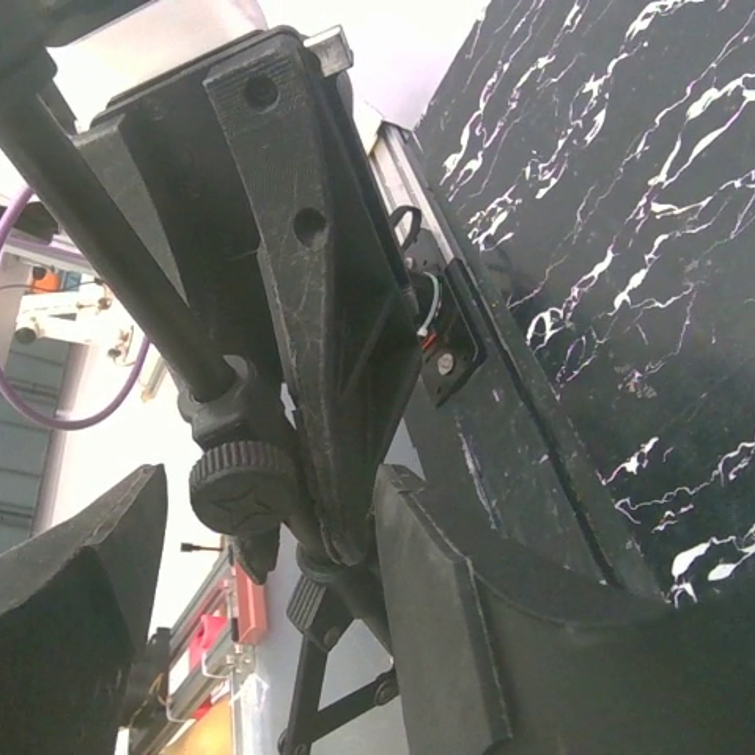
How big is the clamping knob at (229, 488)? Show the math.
True size ≈ 2.3 cm
Edge pixels: (191, 488), (298, 488)
Size in pixels = 298 - 191 = 107 px
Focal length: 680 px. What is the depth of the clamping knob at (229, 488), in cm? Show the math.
Depth = focal length × true size / size in pixels = 680 × 2.3 / 107 = 14.6 cm
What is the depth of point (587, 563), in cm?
41.1
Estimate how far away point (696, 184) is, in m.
0.402
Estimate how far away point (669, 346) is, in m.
0.394
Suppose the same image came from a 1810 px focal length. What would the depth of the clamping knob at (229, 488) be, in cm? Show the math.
Depth = focal length × true size / size in pixels = 1810 × 2.3 / 107 = 38.9 cm
